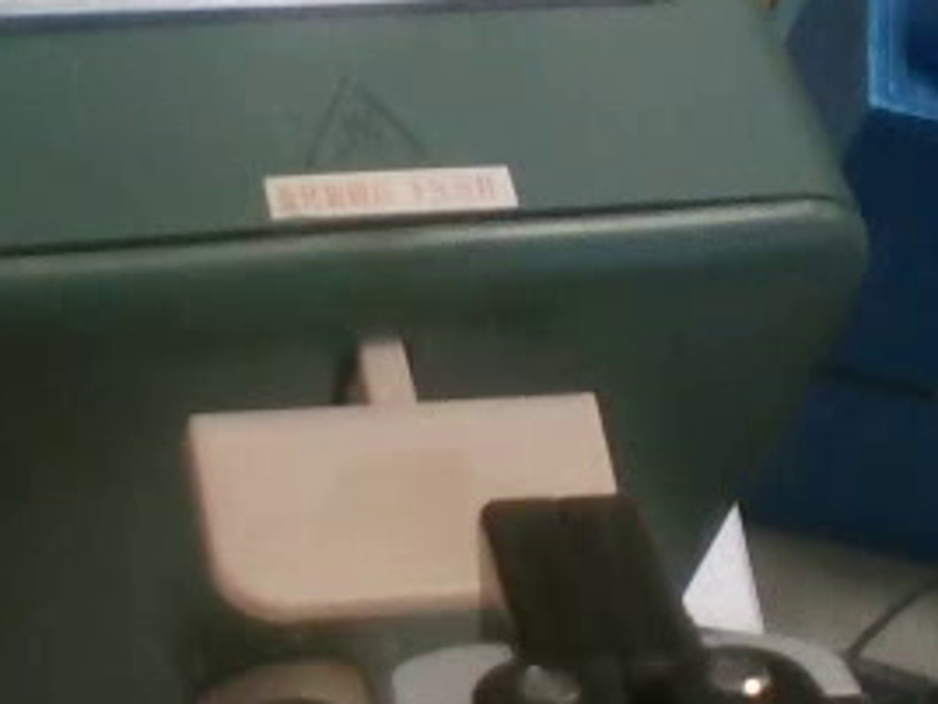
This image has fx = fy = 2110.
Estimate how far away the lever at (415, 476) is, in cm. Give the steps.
True size ≈ 5.0 cm
Edge pixels: (199, 494), (610, 460)
Apparent size = √((610 - 199)² + (494 - 460)²) = 412 px
Distance = focal length × true size / apparent size = 2110 × 5.0 / 412 = 25.6 cm
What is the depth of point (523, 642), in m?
0.15
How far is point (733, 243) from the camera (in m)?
0.26
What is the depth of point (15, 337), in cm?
24.3
